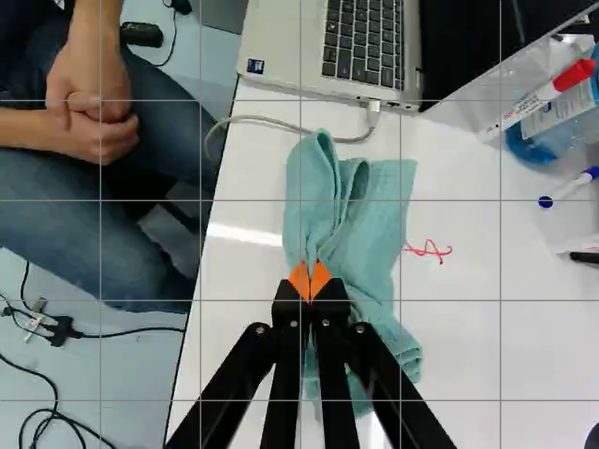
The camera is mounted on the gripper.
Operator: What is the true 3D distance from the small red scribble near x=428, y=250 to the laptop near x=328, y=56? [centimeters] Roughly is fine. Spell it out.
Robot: Twenty-six centimetres
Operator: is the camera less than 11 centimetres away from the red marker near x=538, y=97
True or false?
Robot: False
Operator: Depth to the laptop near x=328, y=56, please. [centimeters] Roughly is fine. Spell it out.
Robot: Twenty-seven centimetres
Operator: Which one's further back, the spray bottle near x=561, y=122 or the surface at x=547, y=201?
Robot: The surface at x=547, y=201
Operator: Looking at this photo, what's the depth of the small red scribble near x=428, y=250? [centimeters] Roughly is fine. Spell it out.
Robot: Twenty-six centimetres
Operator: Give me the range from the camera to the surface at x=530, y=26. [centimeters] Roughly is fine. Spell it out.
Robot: Eighteen centimetres
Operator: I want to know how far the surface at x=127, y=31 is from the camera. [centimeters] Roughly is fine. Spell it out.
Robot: One hundred three centimetres
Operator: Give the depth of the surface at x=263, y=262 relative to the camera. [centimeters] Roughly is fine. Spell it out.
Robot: Twenty-three centimetres
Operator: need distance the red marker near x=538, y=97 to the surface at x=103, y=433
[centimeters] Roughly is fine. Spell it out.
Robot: One hundred forty-six centimetres
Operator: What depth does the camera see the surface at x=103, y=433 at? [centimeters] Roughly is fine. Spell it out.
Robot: Eighty centimetres
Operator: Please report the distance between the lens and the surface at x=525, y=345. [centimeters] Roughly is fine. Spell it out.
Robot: Twenty-five centimetres
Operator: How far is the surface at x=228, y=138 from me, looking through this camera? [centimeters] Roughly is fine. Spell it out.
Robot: Twenty-five centimetres
